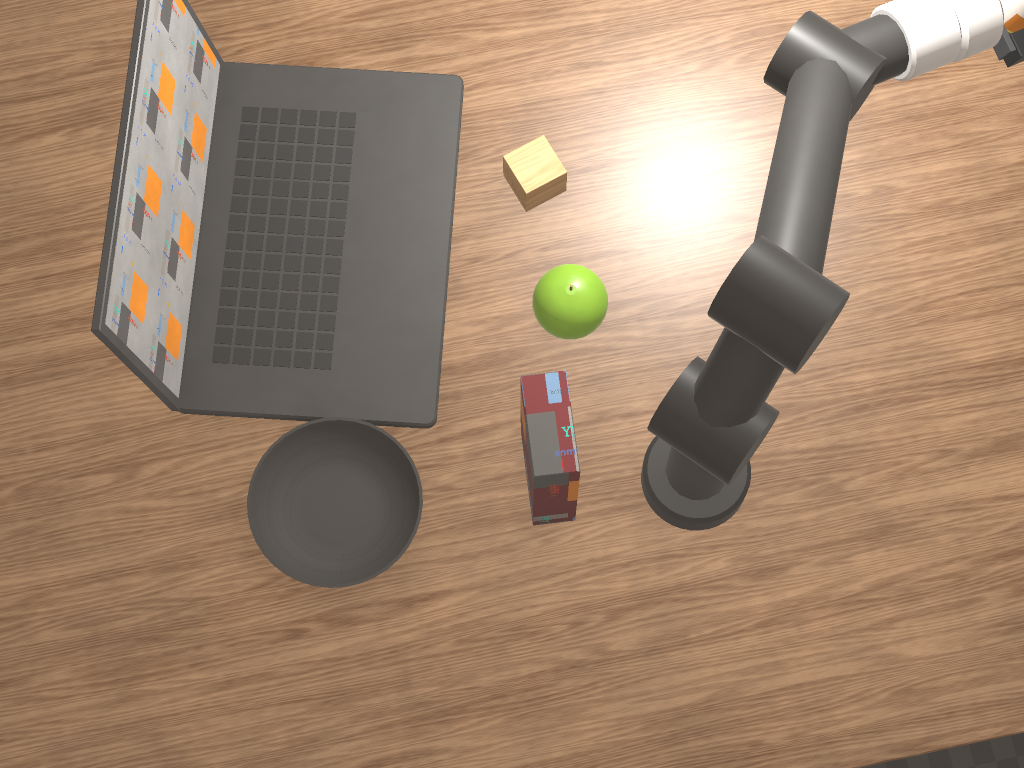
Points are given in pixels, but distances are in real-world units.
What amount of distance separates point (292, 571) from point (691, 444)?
392 millimetres

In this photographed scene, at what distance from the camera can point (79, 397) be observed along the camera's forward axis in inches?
70.21

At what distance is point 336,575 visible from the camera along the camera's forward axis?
5.618 feet

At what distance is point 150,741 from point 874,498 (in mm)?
687

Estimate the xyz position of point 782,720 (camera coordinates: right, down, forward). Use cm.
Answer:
(23.9, 29.7, 168.8)

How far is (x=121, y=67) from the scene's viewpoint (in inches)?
74.30

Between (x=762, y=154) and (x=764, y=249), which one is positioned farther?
(x=762, y=154)

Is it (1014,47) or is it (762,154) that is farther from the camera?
(762,154)

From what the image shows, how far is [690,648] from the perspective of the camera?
170.8cm

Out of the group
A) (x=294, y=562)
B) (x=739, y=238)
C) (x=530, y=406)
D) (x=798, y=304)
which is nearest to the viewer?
(x=798, y=304)

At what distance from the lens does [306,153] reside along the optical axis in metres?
1.843

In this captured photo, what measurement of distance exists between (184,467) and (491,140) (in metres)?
0.433

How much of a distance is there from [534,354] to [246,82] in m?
0.394

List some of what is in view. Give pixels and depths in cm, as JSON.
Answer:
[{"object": "bowl", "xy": [334, 502], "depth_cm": 174.7}, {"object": "cube", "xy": [534, 173], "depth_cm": 180.1}]

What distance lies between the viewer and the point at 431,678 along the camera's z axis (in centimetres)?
170.1

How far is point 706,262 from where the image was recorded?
5.973 ft

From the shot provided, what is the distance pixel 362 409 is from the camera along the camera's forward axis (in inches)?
69.51

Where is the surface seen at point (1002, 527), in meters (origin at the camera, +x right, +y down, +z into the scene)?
(0.446, 0.131, 1.740)
